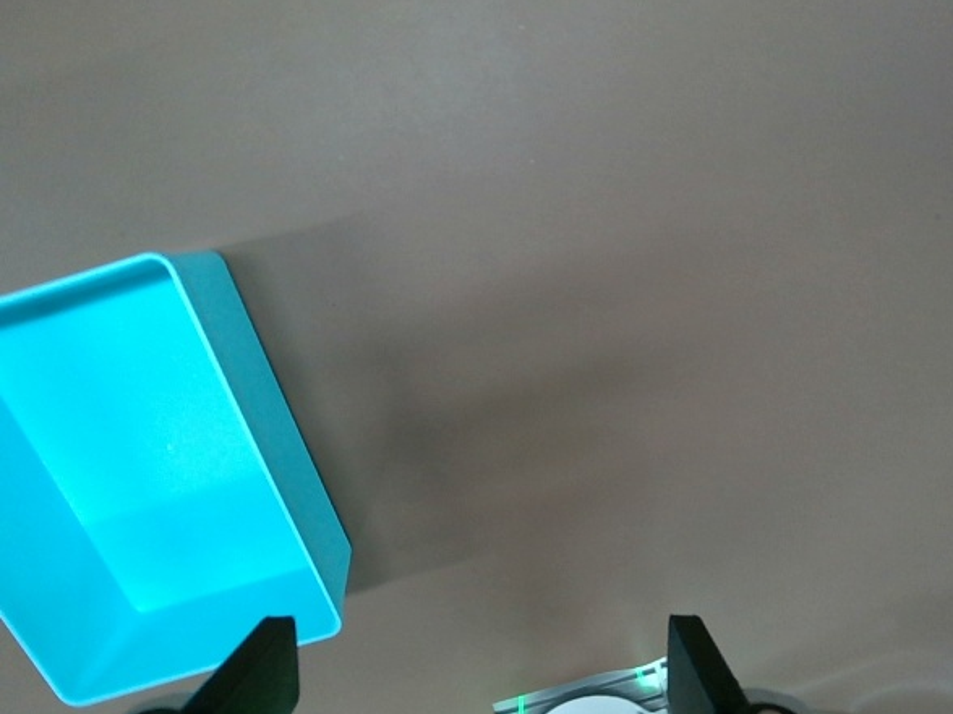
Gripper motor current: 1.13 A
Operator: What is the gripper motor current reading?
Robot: 1.13 A
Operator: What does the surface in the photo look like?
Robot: A plain, smooth grey-brown surface
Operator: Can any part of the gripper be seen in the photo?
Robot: Yes, its two dark fingers show at the bottom edge.
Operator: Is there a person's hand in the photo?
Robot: No, there is no hand in view.
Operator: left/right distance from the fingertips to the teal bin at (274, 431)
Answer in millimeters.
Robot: 188 millimeters to the left
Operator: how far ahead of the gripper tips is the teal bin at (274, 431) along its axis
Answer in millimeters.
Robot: 334 millimeters
